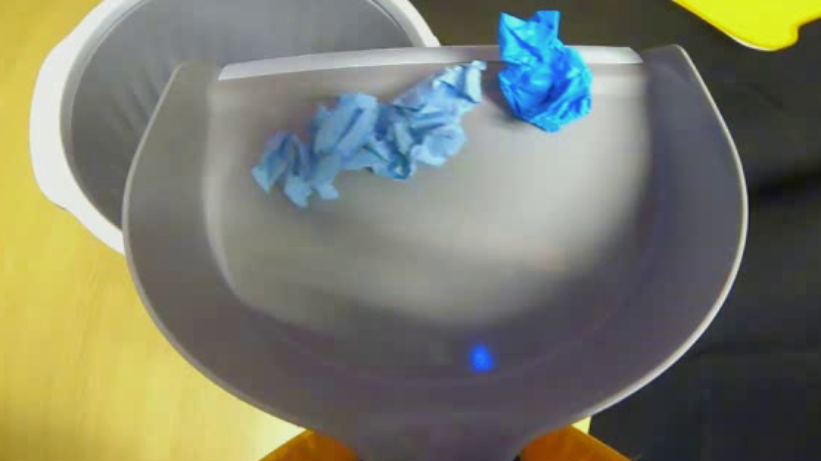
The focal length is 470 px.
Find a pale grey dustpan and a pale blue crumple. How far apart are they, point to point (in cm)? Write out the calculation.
Pale grey dustpan: at (432, 315), depth ~ 15.6 cm
Pale blue crumple: at (379, 139), depth ~ 17.1 cm
Gap across the image ~ 7.3 cm
Depth gap = 17.1 - 15.6 = 1.5 cm
Straight-line distance = sqrt(gap across the image**2 + depth gap**2) = sqrt(7.3**2 + 1.5**2) = 7.5 cm
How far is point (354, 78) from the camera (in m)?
0.176
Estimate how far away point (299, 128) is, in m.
0.177
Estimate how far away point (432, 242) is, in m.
0.164
